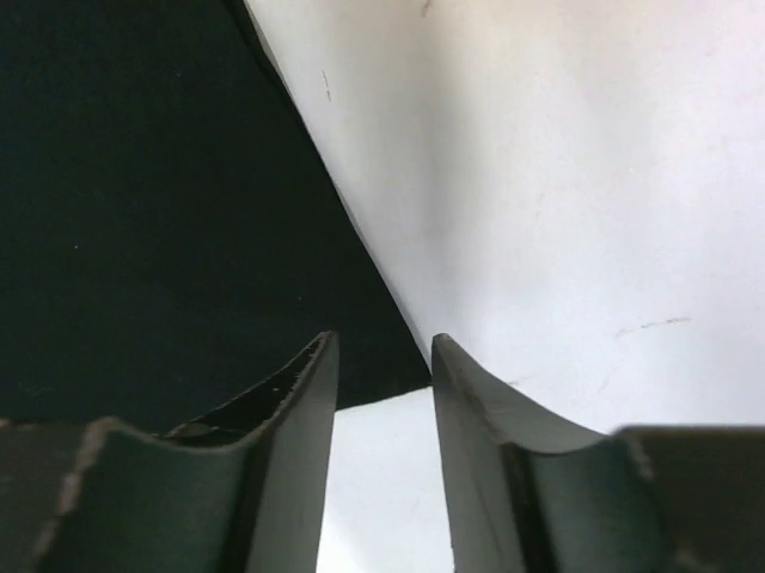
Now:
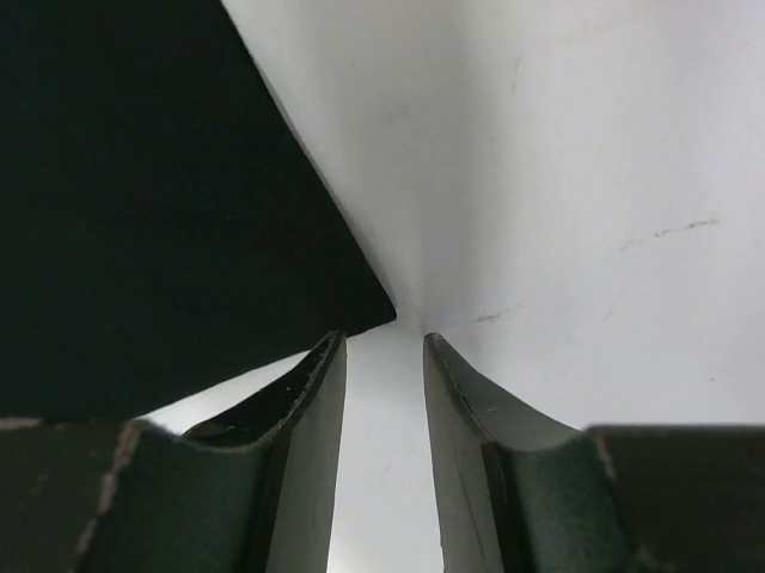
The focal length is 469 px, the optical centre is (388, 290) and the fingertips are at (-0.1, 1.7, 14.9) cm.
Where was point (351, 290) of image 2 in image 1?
[397, 359]
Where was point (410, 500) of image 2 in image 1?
[433, 532]
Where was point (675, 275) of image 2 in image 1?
[657, 357]
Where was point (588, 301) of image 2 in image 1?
[589, 375]
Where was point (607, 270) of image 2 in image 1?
[604, 352]
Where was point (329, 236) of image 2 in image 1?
[382, 316]
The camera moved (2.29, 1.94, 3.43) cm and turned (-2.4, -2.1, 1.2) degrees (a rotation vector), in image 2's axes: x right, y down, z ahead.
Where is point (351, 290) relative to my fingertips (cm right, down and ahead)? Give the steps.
In image 1: (397, 359)
Lens distortion: small
Corrected for the turn = (397, 359) rotated by (2.4, 2.1, -1.2) degrees = (415, 339)
Shift in x = 415 - 351 = 64 px
Pixels from centre = 415 - 388 = 27 px
Depth = (focal length * move right - pixels from centre * move ahead) / shift = (469 * 2.29 - 27 * 3.43) / 64 = (1074.01 - 92.61) / 64 = 981.4 / 64 = 15.3 cm
Right of the camera = (x - centre x) * depth / focal length = (351 - 388) * 15.3 / 469 = -1.2 cm
Down from the camera = (y - centre y) * depth / focal length = (290 - 290) * 15.3 / 469 = 0.0 cm
From the fingertips = (right, down, depth) - fingertips = (-1.2, 0.0, 15.3) - (-0.1, 1.7, 14.9) = (-1.1, -1.7, 0.4) cm
Is that point where the fingertips would close? no
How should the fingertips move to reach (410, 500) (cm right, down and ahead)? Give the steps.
In image 1: (433, 532)
Lens distortion: small
Corrected for the turn = (433, 532) rotated by (2.4, 2.1, -1.2) degrees = (454, 507)
Shift in x = 454 - 410 = 44 px
Pixels from centre = 454 - 388 = 66 px
Depth = (focal length * move right - pixels from centre * move ahead) / shift = (469 * 2.29 - 66 * 3.43) / 44 = (1074.01 - 226.38) / 44 = 847.63 / 44 = 19.3 cm
Right of the camera = (x - centre x) * depth / focal length = (410 - 388) * 19.3 / 469 = 0.9 cm
Down from the camera = (y - centre y) * depth / focal length = (500 - 290) * 19.3 / 469 = 8.6 cm
From the fingertips = (right, down, depth) - fingertips = (0.9, 8.6, 19.3) - (-0.1, 1.7, 14.9) = (1.0, 6.9, 4.4) cm
Is that point where the fingertips would close? no
